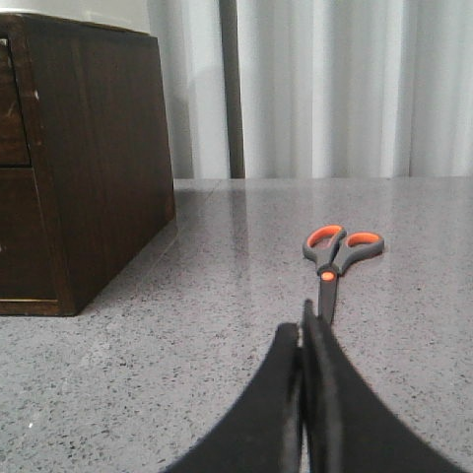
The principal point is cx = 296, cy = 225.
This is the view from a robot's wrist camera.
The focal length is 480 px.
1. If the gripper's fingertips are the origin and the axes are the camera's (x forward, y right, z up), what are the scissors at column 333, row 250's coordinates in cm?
(34.7, 3.2, 0.7)
